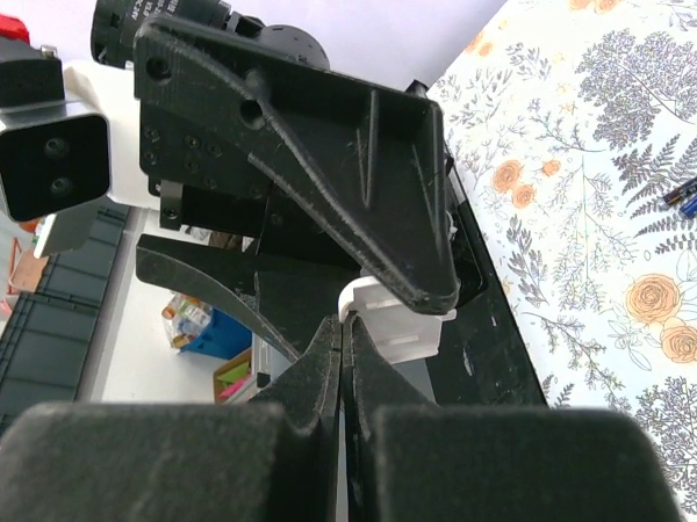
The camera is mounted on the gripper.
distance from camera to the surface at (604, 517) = 30mm.
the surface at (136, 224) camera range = 2723mm.
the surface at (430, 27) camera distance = 666mm.
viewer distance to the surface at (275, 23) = 641mm.
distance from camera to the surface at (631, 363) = 345mm.
